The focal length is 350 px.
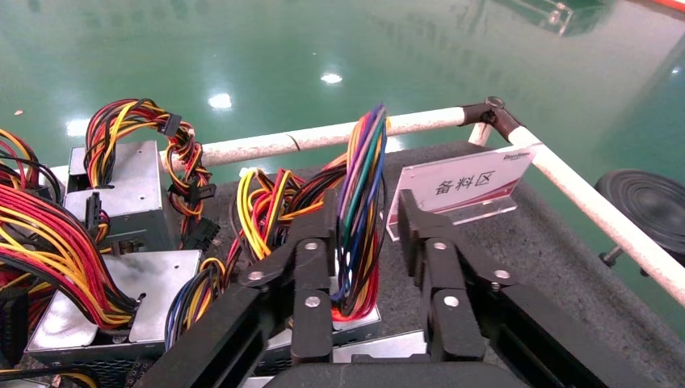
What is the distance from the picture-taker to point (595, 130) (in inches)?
79.94

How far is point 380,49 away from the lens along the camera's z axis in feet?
8.16

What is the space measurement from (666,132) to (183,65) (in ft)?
9.59

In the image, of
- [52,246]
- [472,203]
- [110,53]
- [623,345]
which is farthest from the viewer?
[110,53]

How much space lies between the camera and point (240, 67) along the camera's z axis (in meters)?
2.16

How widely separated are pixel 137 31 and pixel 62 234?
2734 millimetres

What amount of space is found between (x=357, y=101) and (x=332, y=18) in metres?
1.15

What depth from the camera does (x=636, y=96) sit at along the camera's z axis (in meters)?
2.36

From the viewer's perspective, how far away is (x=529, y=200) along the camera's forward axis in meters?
0.51

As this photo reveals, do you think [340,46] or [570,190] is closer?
[570,190]

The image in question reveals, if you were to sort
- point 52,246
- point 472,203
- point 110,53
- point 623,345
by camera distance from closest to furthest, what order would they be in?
point 52,246 → point 623,345 → point 472,203 → point 110,53

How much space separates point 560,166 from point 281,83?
187.1 cm

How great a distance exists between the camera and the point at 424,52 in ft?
8.28

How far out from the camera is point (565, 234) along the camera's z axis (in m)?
0.46

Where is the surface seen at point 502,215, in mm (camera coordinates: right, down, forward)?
(215, 24, 479)

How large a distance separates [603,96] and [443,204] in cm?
254.8

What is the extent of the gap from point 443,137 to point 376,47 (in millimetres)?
1074

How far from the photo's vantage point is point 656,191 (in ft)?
3.12

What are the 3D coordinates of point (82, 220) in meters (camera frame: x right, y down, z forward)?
(-0.180, 0.015, 0.239)

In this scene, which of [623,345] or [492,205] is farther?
[492,205]

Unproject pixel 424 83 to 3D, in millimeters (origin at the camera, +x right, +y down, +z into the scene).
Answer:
(506, -727, 2238)

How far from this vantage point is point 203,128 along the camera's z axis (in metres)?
1.73

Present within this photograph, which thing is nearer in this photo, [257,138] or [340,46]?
[257,138]
